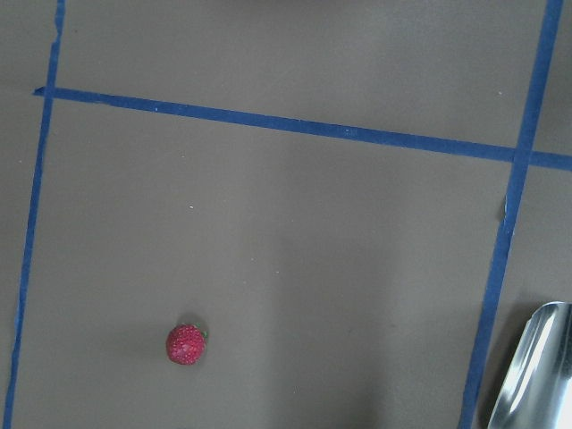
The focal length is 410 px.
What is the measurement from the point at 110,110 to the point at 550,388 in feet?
1.323

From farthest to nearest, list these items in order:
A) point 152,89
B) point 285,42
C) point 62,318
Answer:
point 62,318
point 152,89
point 285,42

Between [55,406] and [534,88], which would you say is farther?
[55,406]

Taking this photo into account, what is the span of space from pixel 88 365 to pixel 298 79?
1.027 feet

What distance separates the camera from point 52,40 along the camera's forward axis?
0.376 meters

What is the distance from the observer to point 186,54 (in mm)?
346

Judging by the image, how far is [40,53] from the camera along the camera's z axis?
1.244 ft

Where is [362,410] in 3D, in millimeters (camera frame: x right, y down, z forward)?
(58, 153, 320)

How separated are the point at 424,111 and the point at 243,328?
221 mm

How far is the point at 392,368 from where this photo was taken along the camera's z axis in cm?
31.4

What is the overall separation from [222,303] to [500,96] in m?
0.264

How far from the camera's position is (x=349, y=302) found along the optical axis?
320mm

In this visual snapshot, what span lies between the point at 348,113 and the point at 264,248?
0.410 ft

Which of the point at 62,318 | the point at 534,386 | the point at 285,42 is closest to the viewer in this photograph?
the point at 534,386

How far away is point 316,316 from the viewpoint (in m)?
0.326

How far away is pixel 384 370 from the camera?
315mm

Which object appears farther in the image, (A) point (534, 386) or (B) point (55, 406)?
(B) point (55, 406)

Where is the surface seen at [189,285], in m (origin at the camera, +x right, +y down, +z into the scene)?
(-0.083, 0.062, 0.351)

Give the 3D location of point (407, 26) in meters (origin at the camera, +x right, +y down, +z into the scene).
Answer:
(0.089, -0.137, 0.303)

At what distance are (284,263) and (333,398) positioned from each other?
11.2 cm

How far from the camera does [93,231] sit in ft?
1.217

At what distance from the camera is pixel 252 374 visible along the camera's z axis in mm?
340

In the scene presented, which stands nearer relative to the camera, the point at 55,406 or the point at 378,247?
the point at 378,247
